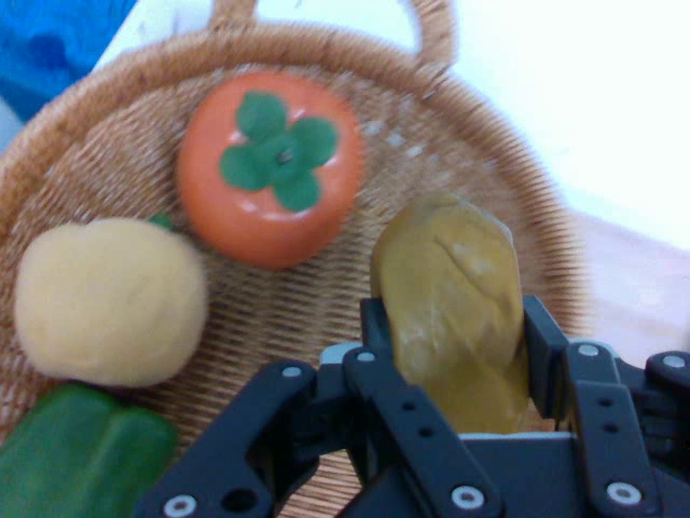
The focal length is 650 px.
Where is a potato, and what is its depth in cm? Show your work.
Pixel: (111, 308)
Opposite edges: (104, 385), (117, 218)
Span in pixels = sqrt((117 - 104)**2 + (385 - 218)**2) = 168 px
True span ~ 6.9 cm
Distance = focal length * true span / span in pixels = 650 * 6.9 / 168 = 26.7 cm
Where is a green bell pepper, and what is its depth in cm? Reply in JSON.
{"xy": [84, 453], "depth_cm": 26.0}
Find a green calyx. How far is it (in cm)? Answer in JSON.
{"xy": [278, 157], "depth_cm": 28.6}
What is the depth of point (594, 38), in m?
0.408
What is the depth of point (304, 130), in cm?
29.0
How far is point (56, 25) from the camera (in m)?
0.455
